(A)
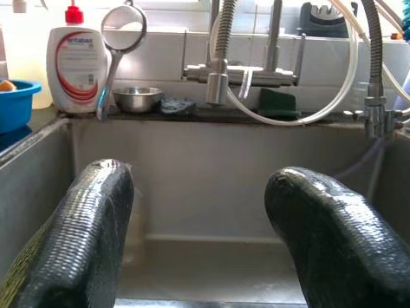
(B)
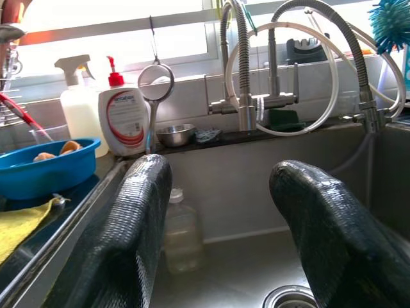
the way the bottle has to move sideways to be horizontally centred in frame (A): right.
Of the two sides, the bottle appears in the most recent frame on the left.
